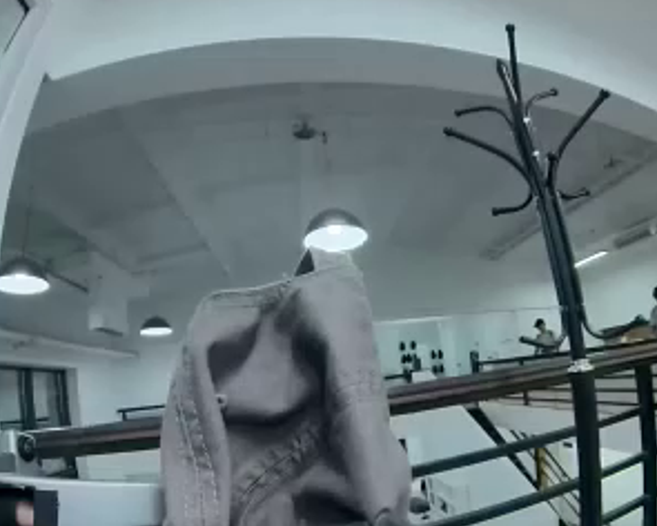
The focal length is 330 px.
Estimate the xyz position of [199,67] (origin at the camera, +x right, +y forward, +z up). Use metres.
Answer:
(-0.480, 1.228, 0.736)

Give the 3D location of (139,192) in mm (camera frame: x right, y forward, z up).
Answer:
(-2048, 3618, 829)

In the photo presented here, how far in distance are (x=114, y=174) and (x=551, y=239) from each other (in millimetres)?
3822

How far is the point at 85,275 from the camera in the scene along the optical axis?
3579 millimetres

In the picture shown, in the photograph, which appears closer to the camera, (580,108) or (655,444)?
(655,444)

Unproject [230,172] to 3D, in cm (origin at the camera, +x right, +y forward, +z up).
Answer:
(-102.2, 362.9, 96.1)

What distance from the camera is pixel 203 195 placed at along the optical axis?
12.740 feet

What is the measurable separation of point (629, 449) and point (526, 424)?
2073mm

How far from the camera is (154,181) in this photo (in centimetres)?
351.5

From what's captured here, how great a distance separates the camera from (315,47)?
1.196 metres

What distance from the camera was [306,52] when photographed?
1.211 m

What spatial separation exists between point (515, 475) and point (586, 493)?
3.287 meters

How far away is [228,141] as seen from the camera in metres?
3.237

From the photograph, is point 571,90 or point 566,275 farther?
point 571,90

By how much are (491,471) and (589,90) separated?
3.755 m

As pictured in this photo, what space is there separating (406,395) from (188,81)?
1361 mm

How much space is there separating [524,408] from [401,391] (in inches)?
209.35

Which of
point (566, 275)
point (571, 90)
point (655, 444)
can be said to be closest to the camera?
point (566, 275)

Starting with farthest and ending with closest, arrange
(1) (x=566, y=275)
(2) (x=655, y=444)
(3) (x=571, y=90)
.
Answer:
1. (3) (x=571, y=90)
2. (2) (x=655, y=444)
3. (1) (x=566, y=275)

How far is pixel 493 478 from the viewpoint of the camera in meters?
3.008

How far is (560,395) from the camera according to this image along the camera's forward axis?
13.500ft

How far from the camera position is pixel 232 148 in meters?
3.323
